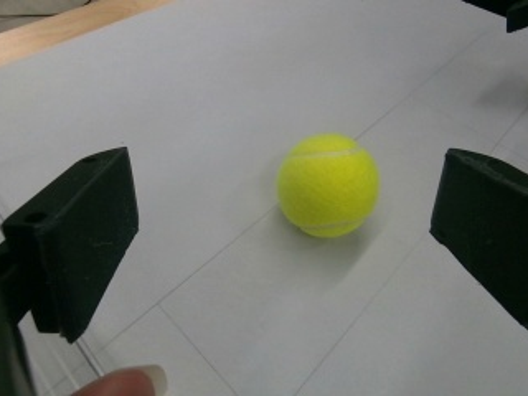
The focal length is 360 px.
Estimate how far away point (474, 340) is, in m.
0.22
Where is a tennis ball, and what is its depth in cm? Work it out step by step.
Location: (329, 172)
Edge pixels: (328, 134), (328, 236)
Span in pixels = 236 − 134 = 102 px
Physical span ≈ 6.4 cm
Distance from the camera = focal length × physical span ÷ span in pixels = 360 × 6.4 ÷ 102 = 22.6 cm
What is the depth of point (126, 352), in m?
0.20
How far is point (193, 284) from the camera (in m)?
0.23
